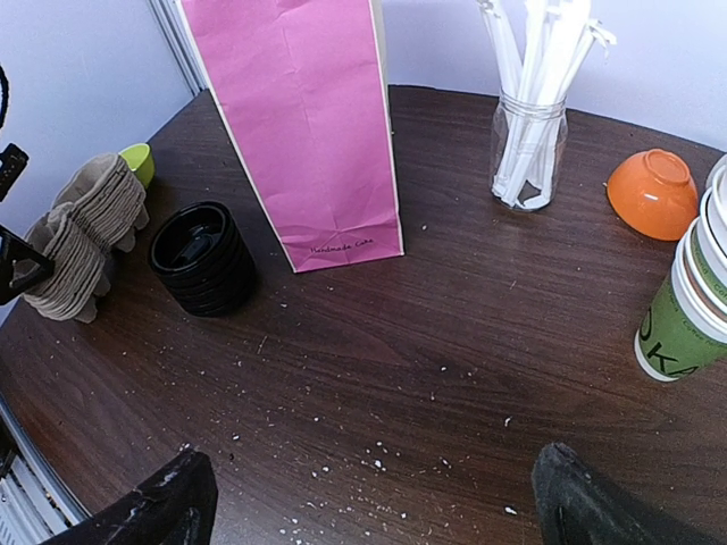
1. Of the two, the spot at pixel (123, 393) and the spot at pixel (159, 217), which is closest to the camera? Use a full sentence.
Of the spot at pixel (123, 393) and the spot at pixel (159, 217), the camera is closer to the spot at pixel (123, 393).
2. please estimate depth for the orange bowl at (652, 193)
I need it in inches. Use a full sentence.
The range from the camera to the orange bowl at (652, 193) is 12.4 in.
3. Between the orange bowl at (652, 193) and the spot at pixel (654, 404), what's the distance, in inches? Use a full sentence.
A straight line from the orange bowl at (652, 193) to the spot at pixel (654, 404) would be 8.3 in long.
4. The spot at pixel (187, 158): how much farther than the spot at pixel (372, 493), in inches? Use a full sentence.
The distance from the camera to the spot at pixel (187, 158) minus the distance to the spot at pixel (372, 493) comes out to 12.4 in.
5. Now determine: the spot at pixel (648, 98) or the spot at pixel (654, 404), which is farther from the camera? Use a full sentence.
Checking the spot at pixel (648, 98) against the spot at pixel (654, 404), the farther from the camera turns out to be the spot at pixel (648, 98).
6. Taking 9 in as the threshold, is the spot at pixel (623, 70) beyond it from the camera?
yes
